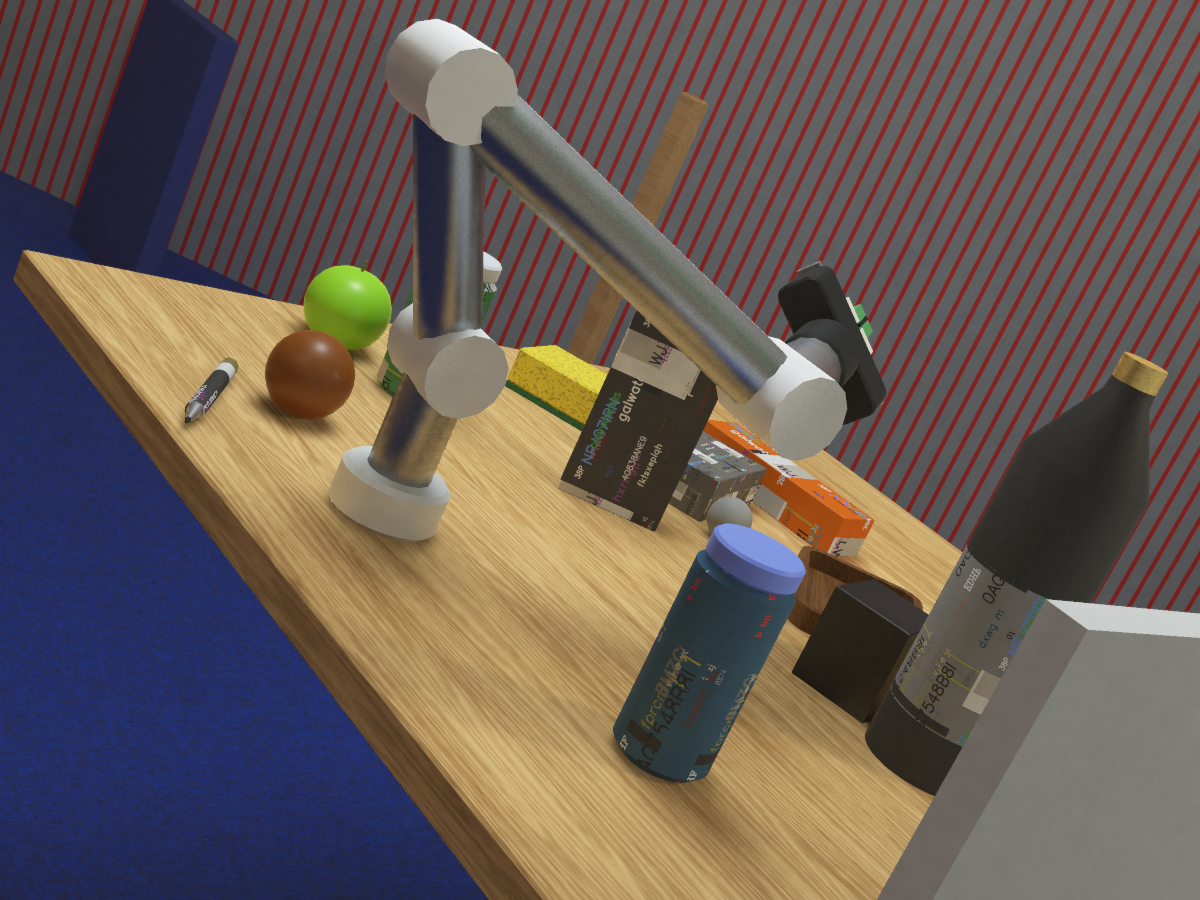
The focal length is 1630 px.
What's the camera depth reading for the bottle near (1020, 565)?
about 1.04 metres
The jar near (708, 653) is how far from the camera?
about 0.91 metres
How far does the ball near (729, 513) lie from the point of view of this shot?
about 1.36 metres
Can you tell me whether point (768, 482) or point (465, 343) is closer to the camera?
point (465, 343)
